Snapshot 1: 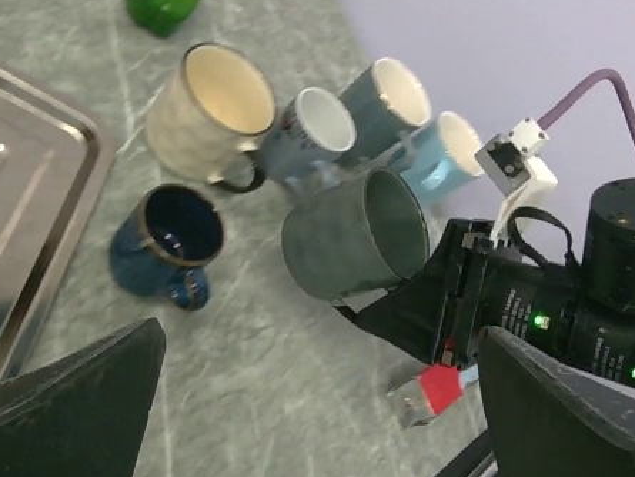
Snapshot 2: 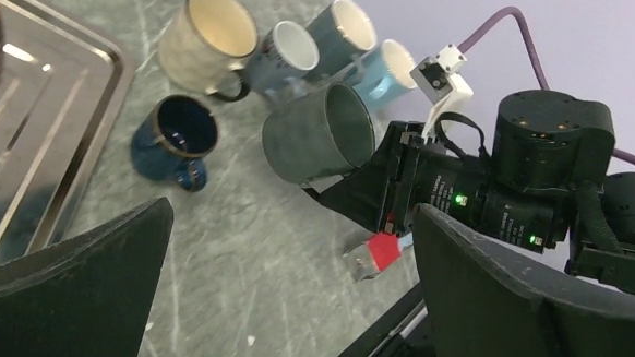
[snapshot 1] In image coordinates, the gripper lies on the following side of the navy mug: right.
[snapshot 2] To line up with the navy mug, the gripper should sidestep left.
